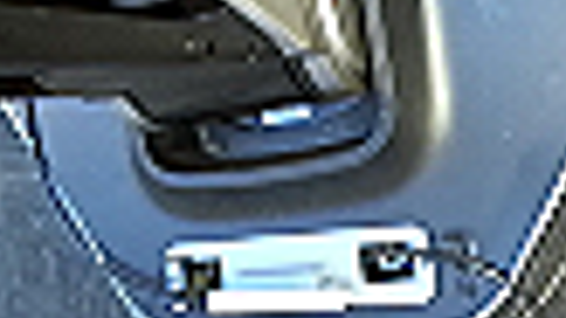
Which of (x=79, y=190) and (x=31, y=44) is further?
(x=79, y=190)

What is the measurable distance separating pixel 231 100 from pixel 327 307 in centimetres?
16.1

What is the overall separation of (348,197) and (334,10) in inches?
5.38

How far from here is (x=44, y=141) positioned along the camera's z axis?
0.571 m

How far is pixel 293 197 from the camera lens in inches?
17.89

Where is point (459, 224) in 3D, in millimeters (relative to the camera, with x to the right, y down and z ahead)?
(120, 45, 402)

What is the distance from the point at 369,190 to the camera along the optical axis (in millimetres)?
429

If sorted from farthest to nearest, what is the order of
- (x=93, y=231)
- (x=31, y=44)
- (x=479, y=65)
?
(x=93, y=231), (x=479, y=65), (x=31, y=44)

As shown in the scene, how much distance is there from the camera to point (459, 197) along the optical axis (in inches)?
15.83

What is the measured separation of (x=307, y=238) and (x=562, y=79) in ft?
0.682

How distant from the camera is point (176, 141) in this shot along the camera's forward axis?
1.683ft

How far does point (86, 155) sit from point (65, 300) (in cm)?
60.0

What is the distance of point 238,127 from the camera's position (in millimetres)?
523

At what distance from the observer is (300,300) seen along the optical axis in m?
0.430

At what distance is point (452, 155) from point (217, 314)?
0.729ft

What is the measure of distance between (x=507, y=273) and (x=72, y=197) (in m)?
0.381

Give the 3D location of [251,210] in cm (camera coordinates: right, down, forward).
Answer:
(-2.4, 4.1, 47.2)

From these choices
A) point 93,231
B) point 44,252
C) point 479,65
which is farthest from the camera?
point 44,252

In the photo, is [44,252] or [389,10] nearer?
[389,10]

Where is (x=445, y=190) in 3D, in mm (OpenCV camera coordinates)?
(111, 21, 406)

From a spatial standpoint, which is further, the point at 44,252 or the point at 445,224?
the point at 44,252

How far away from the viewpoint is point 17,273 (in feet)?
3.604

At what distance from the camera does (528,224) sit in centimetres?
38.3
